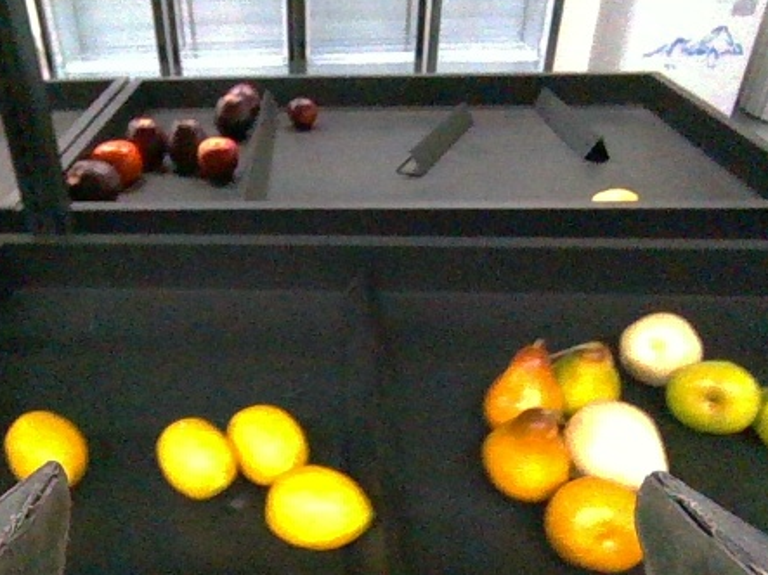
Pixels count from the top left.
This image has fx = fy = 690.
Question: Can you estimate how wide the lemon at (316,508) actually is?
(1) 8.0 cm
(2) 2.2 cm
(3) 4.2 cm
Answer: 1

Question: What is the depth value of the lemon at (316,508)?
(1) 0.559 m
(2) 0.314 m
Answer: 1

